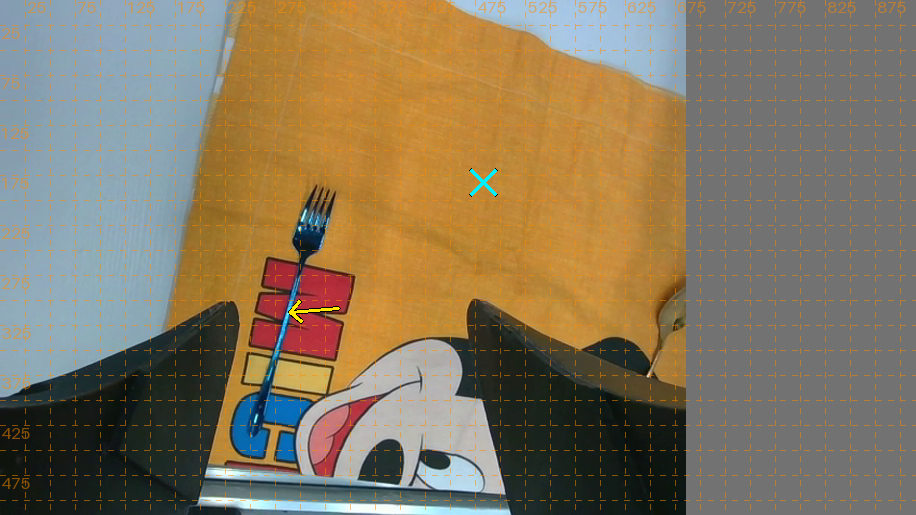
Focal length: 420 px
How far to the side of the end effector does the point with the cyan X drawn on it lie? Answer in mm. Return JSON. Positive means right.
{"right_mm": 114}
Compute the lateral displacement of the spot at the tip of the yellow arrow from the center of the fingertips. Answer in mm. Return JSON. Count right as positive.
{"right_mm": -50}
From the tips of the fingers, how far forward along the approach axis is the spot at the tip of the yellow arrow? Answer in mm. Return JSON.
{"value_mm": 105}
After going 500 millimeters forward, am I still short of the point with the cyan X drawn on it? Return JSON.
{"value": false}
